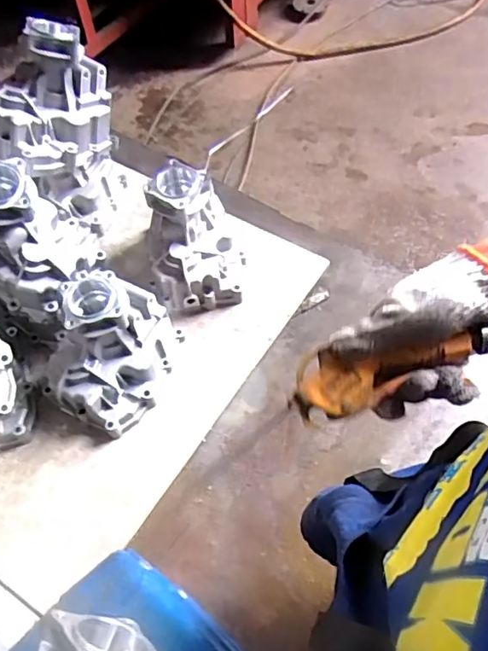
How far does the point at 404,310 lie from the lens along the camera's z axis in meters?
0.395

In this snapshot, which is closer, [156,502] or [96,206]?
[156,502]

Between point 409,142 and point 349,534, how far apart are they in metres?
1.781

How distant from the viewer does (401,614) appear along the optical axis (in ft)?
0.758

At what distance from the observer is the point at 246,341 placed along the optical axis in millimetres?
1041

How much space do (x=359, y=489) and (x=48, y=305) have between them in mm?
643

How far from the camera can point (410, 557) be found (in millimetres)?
254

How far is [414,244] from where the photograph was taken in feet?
5.553

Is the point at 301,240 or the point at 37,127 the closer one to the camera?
the point at 37,127

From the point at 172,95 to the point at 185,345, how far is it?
49.17 inches

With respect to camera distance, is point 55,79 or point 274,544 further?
point 55,79

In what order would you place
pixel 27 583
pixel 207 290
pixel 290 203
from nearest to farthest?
pixel 27 583 → pixel 207 290 → pixel 290 203

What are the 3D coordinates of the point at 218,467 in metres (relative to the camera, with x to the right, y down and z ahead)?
(-0.042, 0.238, 0.921)

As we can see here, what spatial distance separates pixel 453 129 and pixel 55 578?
1826 millimetres

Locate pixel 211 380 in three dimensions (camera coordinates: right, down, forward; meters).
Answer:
(-0.059, 0.099, 1.001)

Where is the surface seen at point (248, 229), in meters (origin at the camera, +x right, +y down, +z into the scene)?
(0.009, -0.187, 1.122)

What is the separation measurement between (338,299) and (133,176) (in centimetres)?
52.2

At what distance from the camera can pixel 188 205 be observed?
95.3cm

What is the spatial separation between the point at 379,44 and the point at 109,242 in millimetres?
1502

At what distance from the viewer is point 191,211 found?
3.172 ft

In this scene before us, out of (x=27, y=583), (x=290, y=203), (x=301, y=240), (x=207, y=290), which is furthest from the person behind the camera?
(x=290, y=203)

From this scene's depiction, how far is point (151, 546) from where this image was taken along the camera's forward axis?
2.786 feet

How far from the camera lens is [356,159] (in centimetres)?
187.1
